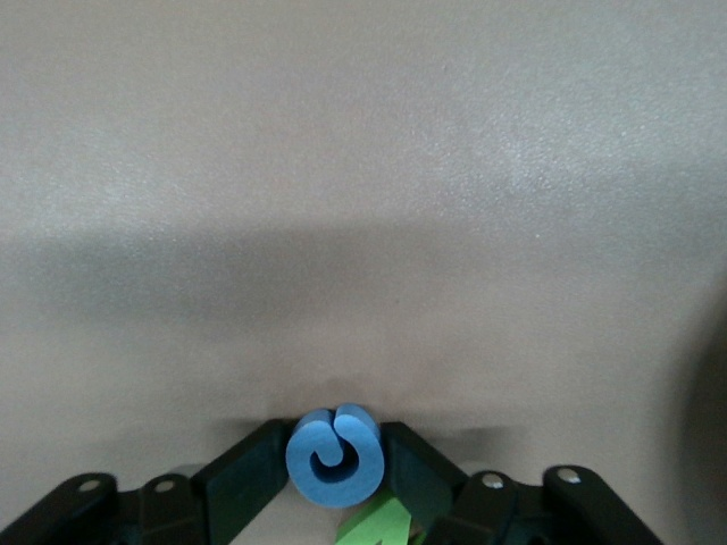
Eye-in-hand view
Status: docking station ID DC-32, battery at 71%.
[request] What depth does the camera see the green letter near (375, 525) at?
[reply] About 142 mm.
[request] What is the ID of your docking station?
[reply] The docking station ID is DC-32.
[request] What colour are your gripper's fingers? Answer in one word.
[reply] Black
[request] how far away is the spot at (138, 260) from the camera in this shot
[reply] About 142 mm.
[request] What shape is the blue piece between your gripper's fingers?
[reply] A round, inward-curling hook
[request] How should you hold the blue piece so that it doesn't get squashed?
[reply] With a light, steady grip
